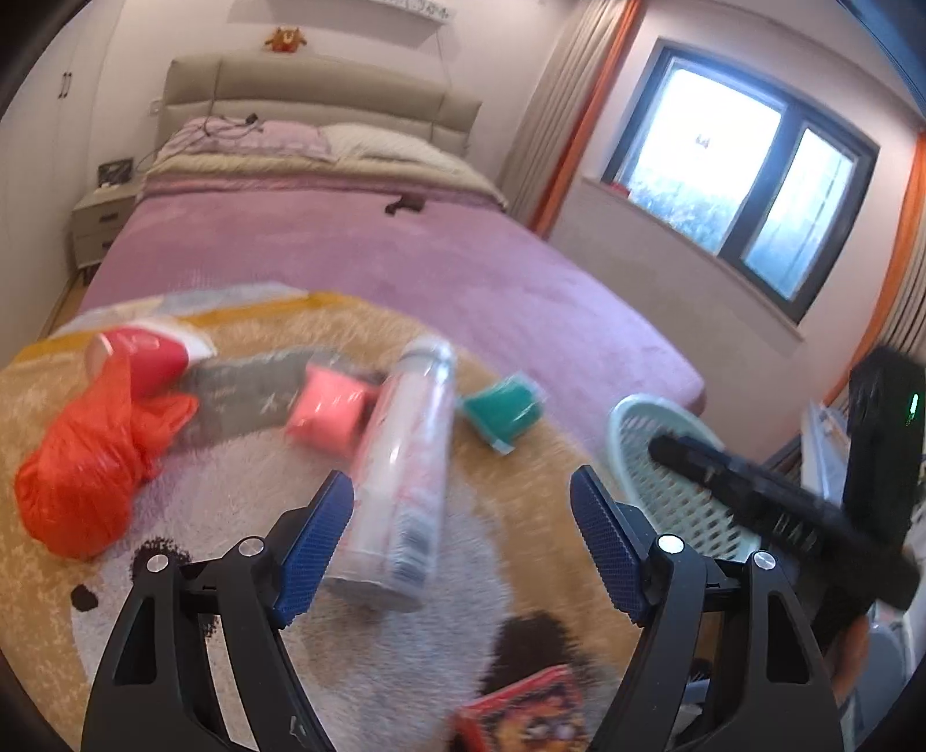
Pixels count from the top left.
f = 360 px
Does the green packet located at (504, 408) sit sideways between the pink packet located at (324, 408) and the image's right edge?
Yes
Suppose the camera were aimed squarely at the green packet located at (504, 408). Which way, right or left, should it pan to center the pink packet located at (324, 408)?
Left
If the pink plastic bottle located at (403, 475) and the green packet located at (504, 408) were towed in a line straight toward the camera, would the pink plastic bottle located at (403, 475) be in front?
Yes
